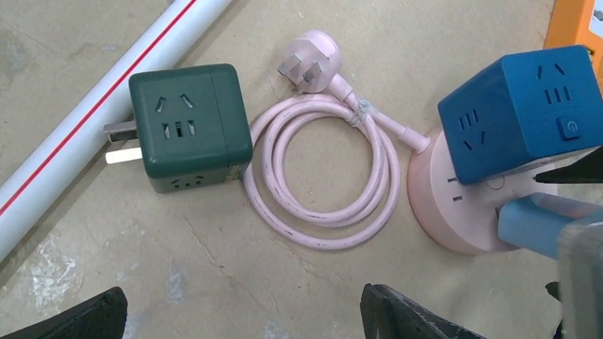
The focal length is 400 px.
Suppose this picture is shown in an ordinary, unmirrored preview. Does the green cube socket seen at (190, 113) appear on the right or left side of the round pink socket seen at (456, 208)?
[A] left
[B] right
A
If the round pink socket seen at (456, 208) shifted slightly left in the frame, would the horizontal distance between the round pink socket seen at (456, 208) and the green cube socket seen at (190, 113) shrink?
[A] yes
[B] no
A
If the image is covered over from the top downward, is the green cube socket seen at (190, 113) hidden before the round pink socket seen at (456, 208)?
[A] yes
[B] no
A
